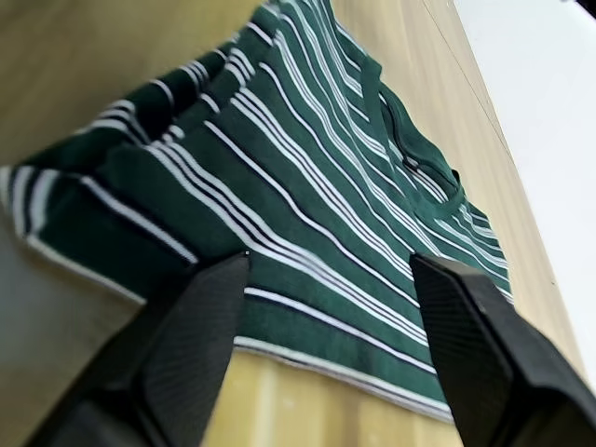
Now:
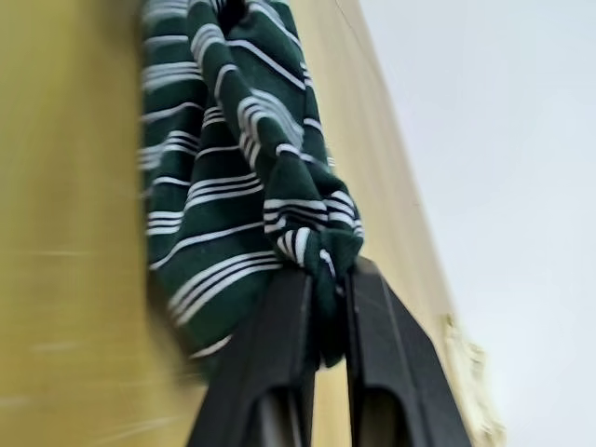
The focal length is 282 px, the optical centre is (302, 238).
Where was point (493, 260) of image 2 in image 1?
out of view
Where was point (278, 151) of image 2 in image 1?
moved
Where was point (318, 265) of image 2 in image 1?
moved
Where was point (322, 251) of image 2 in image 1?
moved
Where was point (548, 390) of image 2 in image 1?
out of view
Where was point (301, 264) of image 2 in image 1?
moved
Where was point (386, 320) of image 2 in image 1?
on the gripper
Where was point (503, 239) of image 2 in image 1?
out of view
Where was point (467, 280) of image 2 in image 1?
out of view
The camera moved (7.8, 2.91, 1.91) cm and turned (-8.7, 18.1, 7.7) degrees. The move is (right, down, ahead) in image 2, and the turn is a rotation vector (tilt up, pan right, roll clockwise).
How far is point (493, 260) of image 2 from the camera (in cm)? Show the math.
Match in image 1: out of view, so can't triangulate
Depth ≈ 61.1 cm
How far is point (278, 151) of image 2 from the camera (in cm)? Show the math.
Match in image 1: it moved, so can't triangulate
Depth ≈ 9.0 cm
